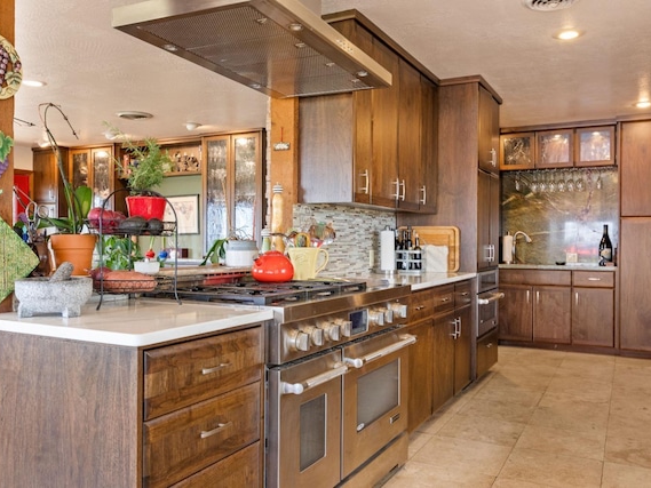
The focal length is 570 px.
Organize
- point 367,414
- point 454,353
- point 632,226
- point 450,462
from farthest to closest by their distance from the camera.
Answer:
point 632,226, point 454,353, point 450,462, point 367,414

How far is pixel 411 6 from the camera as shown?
116 inches

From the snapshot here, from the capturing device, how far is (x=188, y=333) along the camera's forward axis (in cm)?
150

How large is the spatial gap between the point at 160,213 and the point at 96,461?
0.91 m

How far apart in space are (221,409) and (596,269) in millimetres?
4955

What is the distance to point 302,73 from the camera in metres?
2.55

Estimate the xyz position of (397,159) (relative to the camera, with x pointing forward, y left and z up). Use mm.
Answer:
(3742, -471, 553)

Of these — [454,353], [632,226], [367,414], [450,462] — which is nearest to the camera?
[367,414]

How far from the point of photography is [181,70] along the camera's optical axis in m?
4.26

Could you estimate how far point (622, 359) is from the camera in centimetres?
543

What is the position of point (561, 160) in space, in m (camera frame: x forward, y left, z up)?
(5.95, -2.46, 0.87)

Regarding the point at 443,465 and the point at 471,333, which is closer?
the point at 443,465

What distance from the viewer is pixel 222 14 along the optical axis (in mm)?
1845

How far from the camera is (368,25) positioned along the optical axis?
3.17m

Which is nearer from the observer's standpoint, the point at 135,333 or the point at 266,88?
the point at 135,333

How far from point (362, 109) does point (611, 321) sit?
3.81 meters

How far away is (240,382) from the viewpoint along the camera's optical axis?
1729 millimetres

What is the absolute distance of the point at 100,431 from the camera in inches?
56.5

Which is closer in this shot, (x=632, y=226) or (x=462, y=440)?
(x=462, y=440)

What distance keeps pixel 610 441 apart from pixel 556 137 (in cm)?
366

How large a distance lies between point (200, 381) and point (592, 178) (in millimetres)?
5666

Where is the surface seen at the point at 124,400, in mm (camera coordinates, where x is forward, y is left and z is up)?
(1396, 488, -380)

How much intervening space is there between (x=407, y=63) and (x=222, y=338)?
2.75 meters
